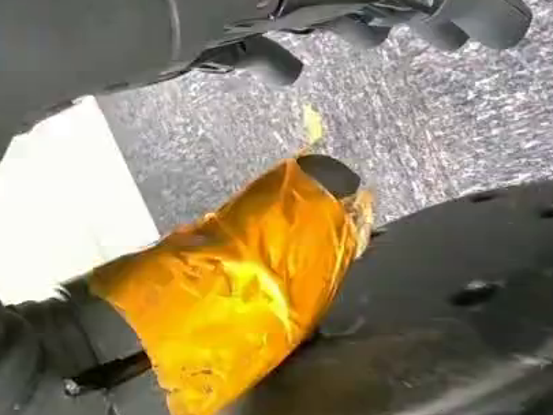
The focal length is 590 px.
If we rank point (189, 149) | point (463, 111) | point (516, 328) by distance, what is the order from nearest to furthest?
point (516, 328) → point (463, 111) → point (189, 149)

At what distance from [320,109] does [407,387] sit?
836mm

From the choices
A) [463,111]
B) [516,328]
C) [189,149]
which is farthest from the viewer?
[189,149]

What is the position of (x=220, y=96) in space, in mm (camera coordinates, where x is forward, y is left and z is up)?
(1051, 93, 194)

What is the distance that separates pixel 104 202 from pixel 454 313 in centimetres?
134.9

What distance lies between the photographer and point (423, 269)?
0.362 feet

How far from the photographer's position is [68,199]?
4.433 ft

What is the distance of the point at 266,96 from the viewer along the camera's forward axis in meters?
0.97

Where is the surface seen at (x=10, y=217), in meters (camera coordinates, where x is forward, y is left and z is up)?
(1.309, 0.539, -0.021)

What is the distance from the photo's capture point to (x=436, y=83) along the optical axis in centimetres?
73.3

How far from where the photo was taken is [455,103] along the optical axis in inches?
28.47

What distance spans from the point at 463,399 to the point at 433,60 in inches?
27.68

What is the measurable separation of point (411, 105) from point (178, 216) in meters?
0.69

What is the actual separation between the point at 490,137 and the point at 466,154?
0.150 feet

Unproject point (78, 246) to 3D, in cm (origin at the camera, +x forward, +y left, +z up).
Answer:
(135.6, 42.0, -8.4)

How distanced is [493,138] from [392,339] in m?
0.67

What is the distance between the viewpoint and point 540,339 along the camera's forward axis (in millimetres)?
78

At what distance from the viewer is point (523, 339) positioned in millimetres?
79

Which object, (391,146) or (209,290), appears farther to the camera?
(391,146)

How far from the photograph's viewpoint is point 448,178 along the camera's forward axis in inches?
30.41

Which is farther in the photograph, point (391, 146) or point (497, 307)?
point (391, 146)

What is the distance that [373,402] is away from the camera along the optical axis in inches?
3.31
